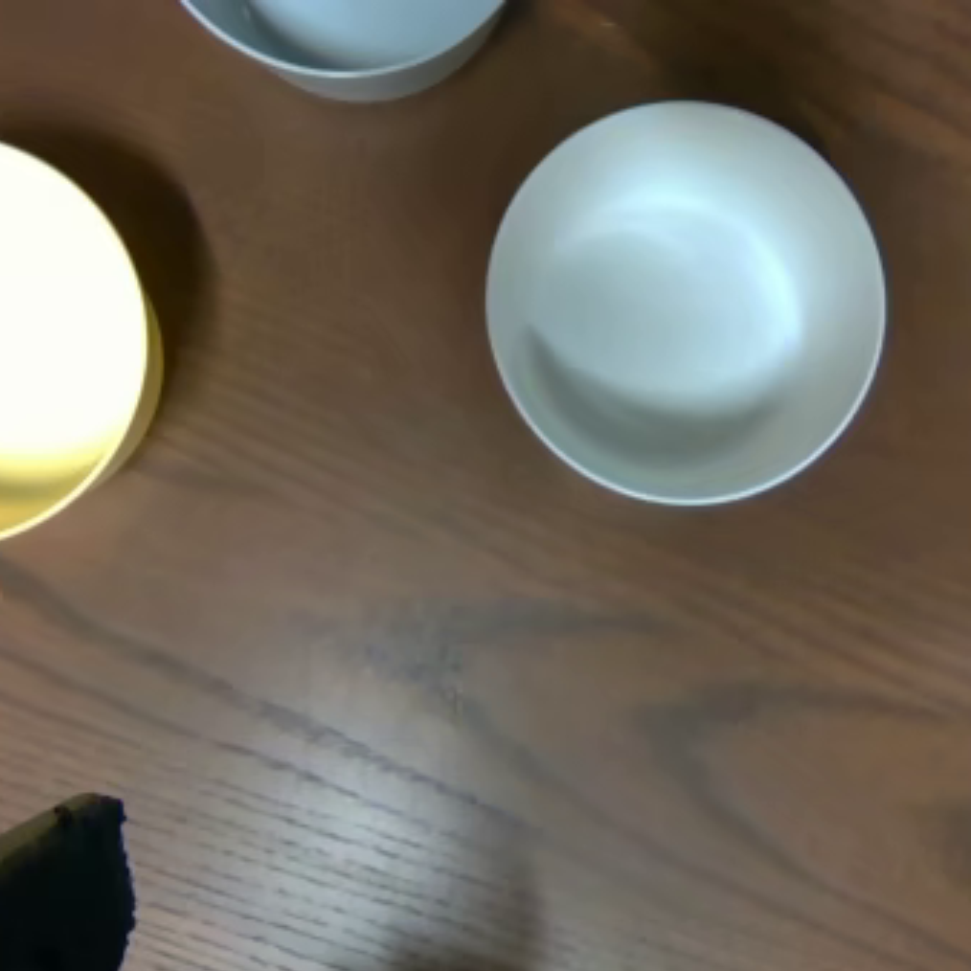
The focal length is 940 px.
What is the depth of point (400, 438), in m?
0.317
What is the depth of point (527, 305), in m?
0.311
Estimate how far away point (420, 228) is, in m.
0.317
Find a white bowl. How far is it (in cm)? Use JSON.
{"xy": [685, 297], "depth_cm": 32.0}
